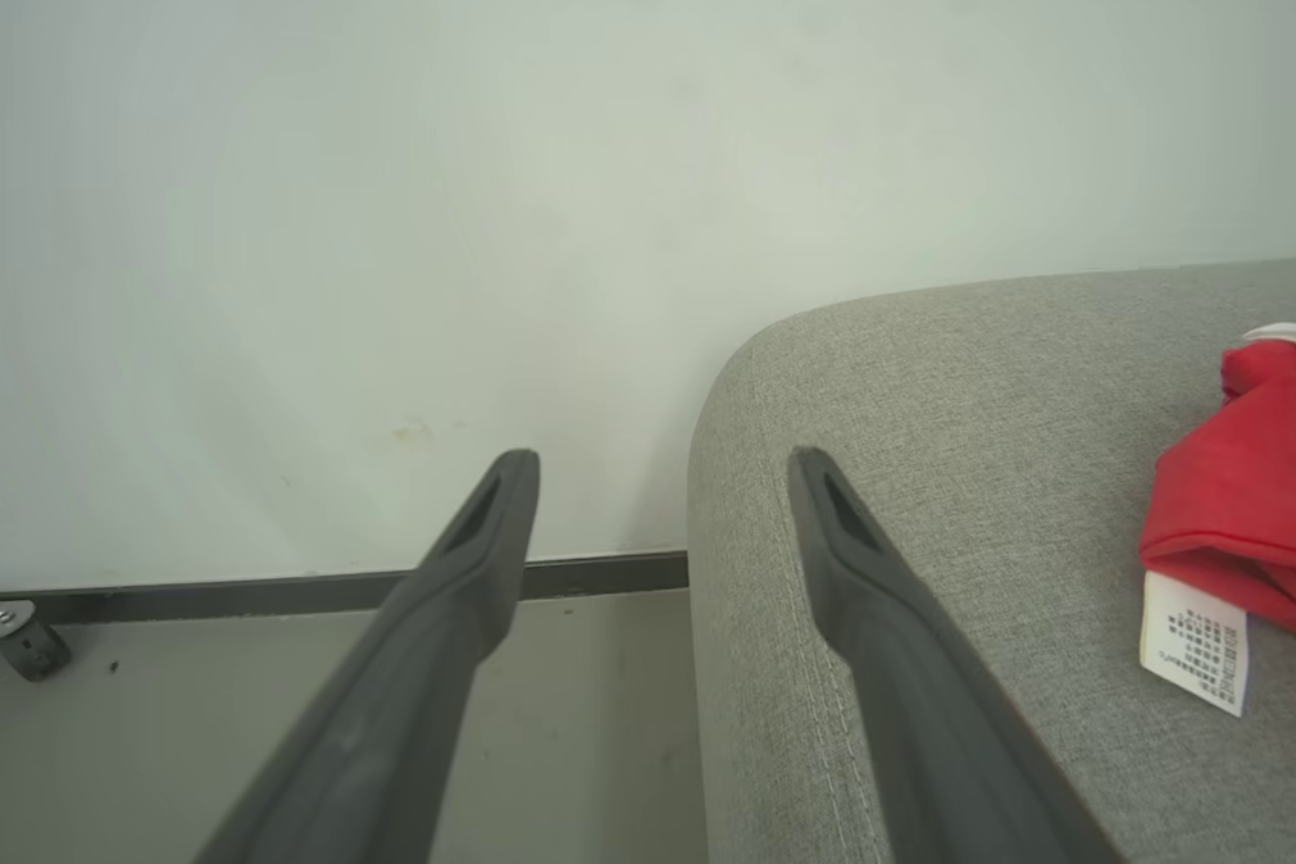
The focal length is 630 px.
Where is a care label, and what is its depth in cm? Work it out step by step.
Position in the image: (1195, 642)
Opposite edges: (1142, 620), (1248, 667)
Size in pixels = sqrt((1248 - 1142)**2 + (667 - 620)**2) = 116 px
Real size ~ 2.7 cm
Distance = focal length * real size / size in pixels = 630 * 2.7 / 116 = 14.7 cm
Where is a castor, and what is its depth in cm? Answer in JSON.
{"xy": [32, 648], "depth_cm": 59.6}
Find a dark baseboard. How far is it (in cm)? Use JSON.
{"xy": [291, 587], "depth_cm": 64.0}
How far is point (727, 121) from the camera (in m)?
0.387
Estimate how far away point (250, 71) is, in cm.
36.5
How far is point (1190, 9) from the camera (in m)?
0.348
